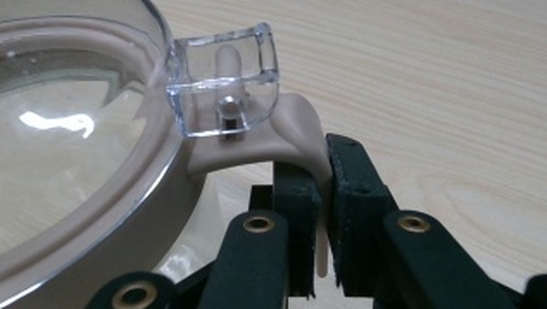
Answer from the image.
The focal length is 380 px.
more distant: the point at (163, 183) or the point at (466, 244): point at (466, 244)
the point at (292, 151) depth (inches): 3
depth difference (the point at (430, 47) farther than the point at (201, 125)) (inches): 8
the point at (292, 151) ↔ the point at (466, 244) distance (inches): 5
camera depth of the point at (175, 152) (inches): 4
the point at (130, 242) distance from viewpoint (inches): 3
